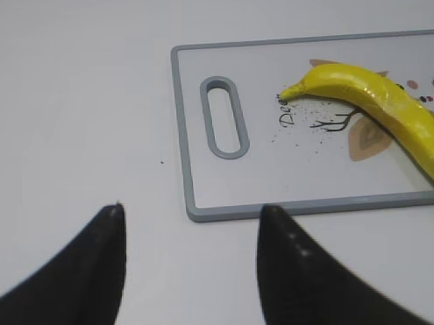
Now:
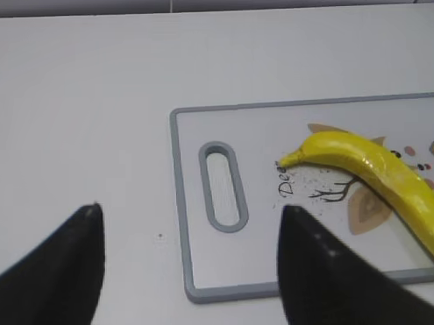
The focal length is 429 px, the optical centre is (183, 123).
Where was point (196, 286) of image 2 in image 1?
[198, 207]
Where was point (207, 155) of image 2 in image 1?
[208, 90]
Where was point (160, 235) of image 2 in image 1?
[162, 162]
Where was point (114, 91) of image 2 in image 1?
[114, 30]
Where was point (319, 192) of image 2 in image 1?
[320, 122]
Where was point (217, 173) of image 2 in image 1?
[218, 105]
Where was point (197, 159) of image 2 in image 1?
[198, 93]
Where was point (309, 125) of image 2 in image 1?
[312, 61]
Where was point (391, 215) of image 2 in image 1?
[392, 143]
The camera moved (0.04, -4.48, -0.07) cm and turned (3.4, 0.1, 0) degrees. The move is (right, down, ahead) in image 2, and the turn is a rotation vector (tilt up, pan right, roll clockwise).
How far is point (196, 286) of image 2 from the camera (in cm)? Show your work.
Same point in image 1: (198, 207)
Lens distortion: small
Without the rotation = (198, 207) rotated by (-3.4, -0.1, 0) degrees = (197, 234)
Shift in y = 234 - 286 = -52 px
Pixels from centre = 234 - 123 = 111 px
Depth = (focal length * move down - pixels from centre * move ahead) / shift = (429 * (-4.48) - 111 * (-0.07)) / (-52) = (-1921.92 - (-7.77)) / (-52) = -1914.15 / (-52) = 36.8 cm
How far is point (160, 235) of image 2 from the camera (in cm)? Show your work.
Same point in image 1: (162, 162)
Lens distortion: small
Without the rotation = (162, 162) rotated by (-3.4, -0.1, 0) degrees = (161, 188)
Shift in y = 188 - 235 = -47 px
Pixels from centre = 188 - 123 = 65 px
Depth = (focal length * move down - pixels from centre * move ahead) / shift = (429 * (-4.48) - 65 * (-0.07)) / (-47) = (-1921.92 - (-4.55)) / (-47) = -1917.37 / (-47) = 40.8 cm
